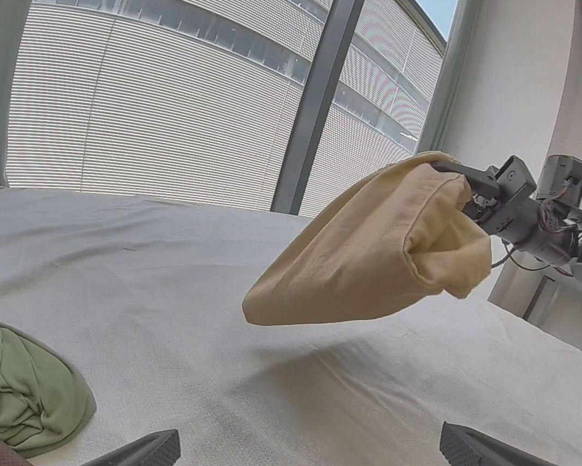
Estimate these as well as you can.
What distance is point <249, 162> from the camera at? 142.8cm.
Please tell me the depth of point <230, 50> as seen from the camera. About 117.8cm from the camera.
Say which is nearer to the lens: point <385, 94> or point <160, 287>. Point <160, 287> is closest.
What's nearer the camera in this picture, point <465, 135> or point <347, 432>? Point <347, 432>, by the look of it.
